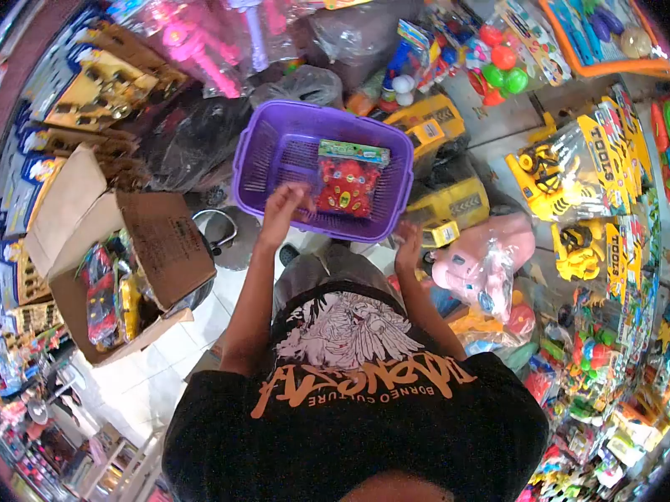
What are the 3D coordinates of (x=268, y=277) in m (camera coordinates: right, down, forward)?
(-0.123, 0.049, 0.464)

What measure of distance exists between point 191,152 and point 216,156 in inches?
4.55

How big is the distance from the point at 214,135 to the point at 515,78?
990mm

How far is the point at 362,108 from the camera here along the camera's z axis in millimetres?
995

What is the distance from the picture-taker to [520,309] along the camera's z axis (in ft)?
2.739

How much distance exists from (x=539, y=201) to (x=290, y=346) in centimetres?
60.4

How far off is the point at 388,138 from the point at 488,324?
90.6 cm

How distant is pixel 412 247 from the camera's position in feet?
1.914

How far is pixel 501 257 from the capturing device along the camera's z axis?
2.388 ft

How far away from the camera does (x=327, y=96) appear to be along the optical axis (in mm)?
704

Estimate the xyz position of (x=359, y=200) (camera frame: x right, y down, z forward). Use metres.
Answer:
(0.068, -0.138, 0.697)

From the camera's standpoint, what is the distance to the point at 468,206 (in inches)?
39.20

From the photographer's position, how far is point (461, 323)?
1.024 metres

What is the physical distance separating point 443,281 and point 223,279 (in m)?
1.223

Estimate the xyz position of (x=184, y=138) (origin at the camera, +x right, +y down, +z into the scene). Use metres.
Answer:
(-0.557, -0.421, 0.771)

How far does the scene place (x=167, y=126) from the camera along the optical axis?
0.727 m

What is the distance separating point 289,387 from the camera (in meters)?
0.237

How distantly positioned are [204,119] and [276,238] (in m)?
0.684
